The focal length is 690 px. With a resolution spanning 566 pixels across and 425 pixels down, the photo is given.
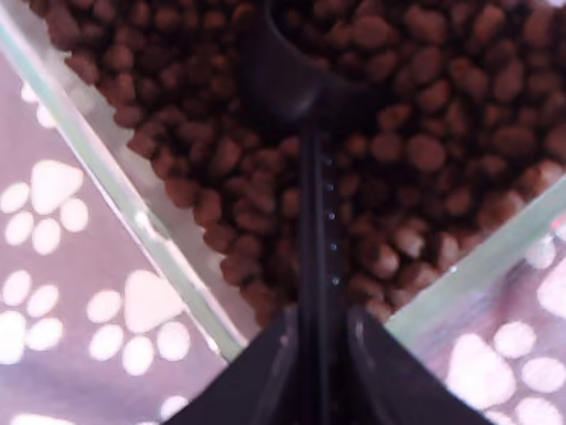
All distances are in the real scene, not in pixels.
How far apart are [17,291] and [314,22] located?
0.13 m

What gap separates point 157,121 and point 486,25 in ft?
0.29

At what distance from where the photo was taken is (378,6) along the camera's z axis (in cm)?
17.9

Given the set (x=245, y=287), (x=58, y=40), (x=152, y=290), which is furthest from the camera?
(x=152, y=290)

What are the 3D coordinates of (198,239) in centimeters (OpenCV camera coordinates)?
(-2.1, 0.7, 17.3)

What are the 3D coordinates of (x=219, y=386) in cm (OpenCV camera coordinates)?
(-0.9, 2.5, 10.1)

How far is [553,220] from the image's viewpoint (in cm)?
13.7

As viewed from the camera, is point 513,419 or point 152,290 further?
point 152,290

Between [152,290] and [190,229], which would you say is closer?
[190,229]

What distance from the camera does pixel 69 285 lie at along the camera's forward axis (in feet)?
0.73

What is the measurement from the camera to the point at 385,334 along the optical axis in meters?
0.12

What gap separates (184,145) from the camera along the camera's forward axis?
0.614ft

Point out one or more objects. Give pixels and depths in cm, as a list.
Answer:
- spoon [309, 133]: 17.5 cm
- cat food [335, 34]: 17.9 cm

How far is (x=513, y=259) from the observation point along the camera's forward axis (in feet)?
0.45

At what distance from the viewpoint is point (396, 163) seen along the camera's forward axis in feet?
0.56

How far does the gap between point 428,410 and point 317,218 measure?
64 millimetres

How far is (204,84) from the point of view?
0.19 metres

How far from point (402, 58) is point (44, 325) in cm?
13.7
